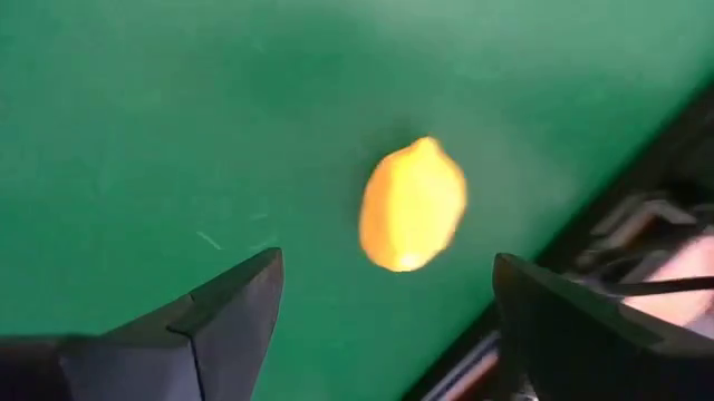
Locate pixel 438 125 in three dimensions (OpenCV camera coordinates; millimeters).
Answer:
(44, -42, 198)

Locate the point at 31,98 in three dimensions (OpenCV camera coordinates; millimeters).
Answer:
(-156, -49, 171)

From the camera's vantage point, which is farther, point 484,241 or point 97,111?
point 484,241

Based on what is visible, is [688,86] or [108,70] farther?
[688,86]

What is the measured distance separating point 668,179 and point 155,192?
28.9cm

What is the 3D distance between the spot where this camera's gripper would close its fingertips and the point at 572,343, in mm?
50

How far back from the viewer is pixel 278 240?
8.81 inches

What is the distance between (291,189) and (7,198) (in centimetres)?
15.2

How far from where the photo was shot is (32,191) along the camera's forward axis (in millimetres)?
193

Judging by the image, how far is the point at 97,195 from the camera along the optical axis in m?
0.20

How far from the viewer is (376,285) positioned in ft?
0.82

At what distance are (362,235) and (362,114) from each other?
0.214ft

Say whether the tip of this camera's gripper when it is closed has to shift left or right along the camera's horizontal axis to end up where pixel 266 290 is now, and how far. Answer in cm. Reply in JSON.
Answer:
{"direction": "left", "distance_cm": 3.3}

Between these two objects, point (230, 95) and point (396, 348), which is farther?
point (396, 348)

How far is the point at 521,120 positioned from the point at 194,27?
17.3 centimetres

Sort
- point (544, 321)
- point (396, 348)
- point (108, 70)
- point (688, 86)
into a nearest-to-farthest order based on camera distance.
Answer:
1. point (544, 321)
2. point (108, 70)
3. point (688, 86)
4. point (396, 348)

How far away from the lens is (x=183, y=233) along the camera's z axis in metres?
0.21

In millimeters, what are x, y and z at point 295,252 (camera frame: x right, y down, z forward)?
(-40, 32, 229)

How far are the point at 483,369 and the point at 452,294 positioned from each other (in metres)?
0.07

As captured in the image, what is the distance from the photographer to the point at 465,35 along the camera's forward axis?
176 mm

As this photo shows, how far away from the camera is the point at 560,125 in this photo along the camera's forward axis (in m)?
0.20

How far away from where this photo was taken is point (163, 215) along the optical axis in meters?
0.21

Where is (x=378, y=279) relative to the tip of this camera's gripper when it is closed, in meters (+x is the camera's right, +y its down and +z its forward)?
(0.003, 0.034, 0.139)

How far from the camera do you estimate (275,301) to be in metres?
0.10

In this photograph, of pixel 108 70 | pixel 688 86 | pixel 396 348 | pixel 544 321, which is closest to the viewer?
pixel 544 321

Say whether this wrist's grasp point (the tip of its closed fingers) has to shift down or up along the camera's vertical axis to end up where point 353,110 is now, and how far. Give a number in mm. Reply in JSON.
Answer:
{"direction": "up", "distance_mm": 66}
